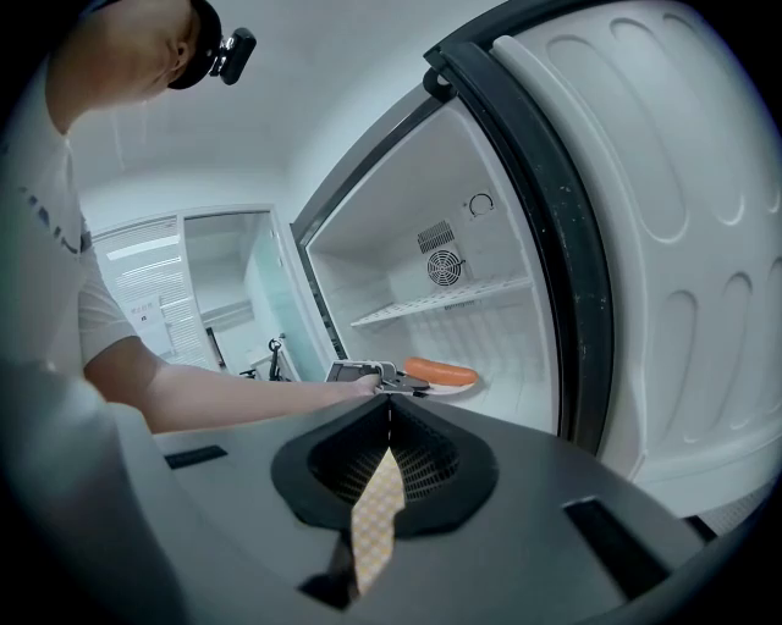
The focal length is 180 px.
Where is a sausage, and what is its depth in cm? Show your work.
Position in the image: (433, 371)
Endpoints: (405, 366), (476, 381)
Apparent size = sqrt((476 - 405)^2 + (381 - 366)^2) = 73 px
Physical size ≈ 15.2 cm
Depth = focal length * physical size / apparent size = 180 * 15.2 / 73 = 37.5 cm
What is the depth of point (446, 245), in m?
0.372
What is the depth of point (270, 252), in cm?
176.4
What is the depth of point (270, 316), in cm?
230.1
